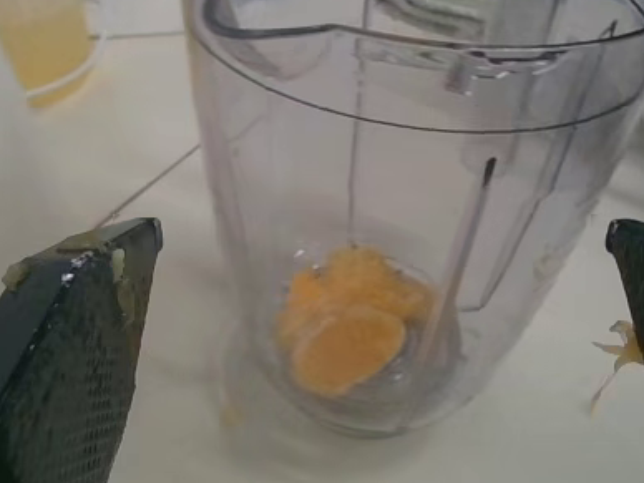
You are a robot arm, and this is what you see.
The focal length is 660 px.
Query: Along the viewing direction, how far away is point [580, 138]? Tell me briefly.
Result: 13.7 centimetres.
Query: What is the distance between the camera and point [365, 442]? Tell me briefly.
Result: 25.1 centimetres from the camera.
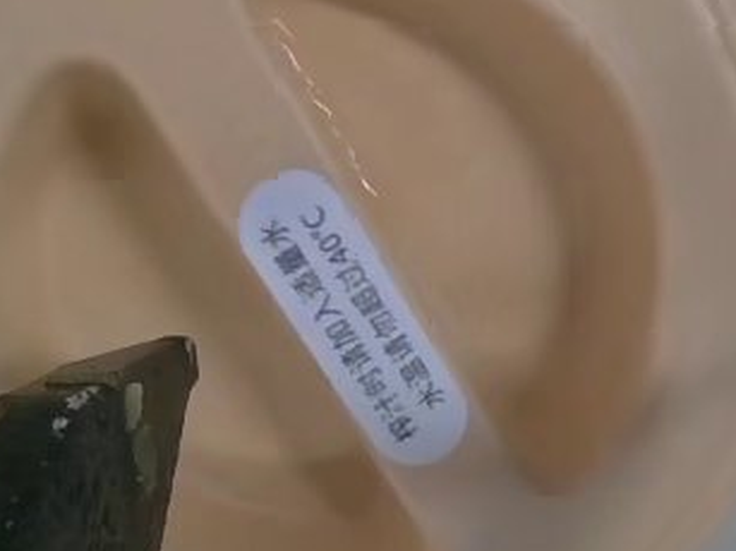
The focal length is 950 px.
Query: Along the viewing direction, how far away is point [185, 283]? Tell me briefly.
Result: 11.7 centimetres.
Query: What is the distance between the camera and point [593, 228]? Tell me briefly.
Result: 11.7 centimetres from the camera.
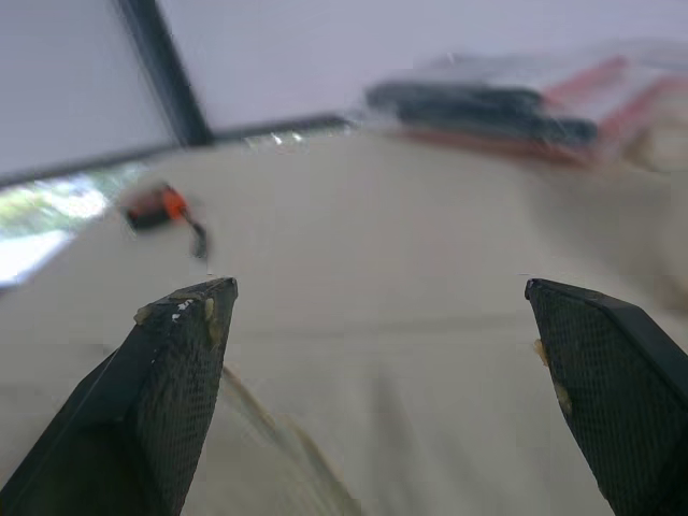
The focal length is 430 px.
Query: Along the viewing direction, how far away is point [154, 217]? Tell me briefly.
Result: 42.3 centimetres.
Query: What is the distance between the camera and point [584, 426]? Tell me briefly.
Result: 7.8 centimetres from the camera.
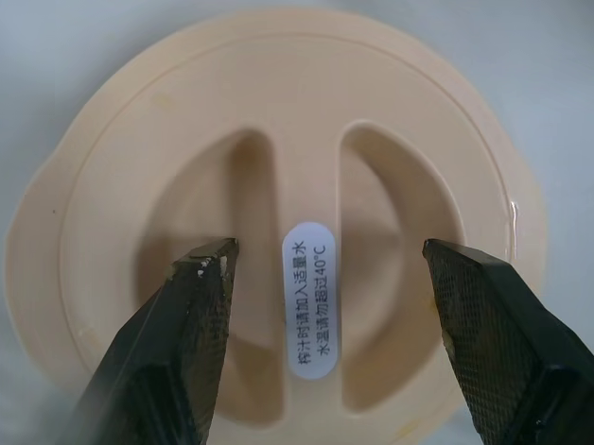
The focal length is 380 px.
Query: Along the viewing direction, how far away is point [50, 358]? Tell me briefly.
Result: 8.8 centimetres.
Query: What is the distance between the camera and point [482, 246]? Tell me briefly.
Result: 10.4 centimetres from the camera.
